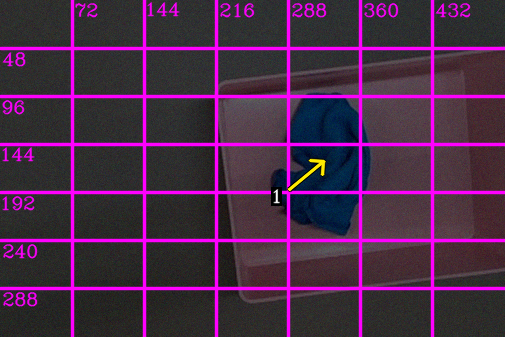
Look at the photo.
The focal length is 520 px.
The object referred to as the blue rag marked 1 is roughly 157 mm long.
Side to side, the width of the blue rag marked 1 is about 95 mm.
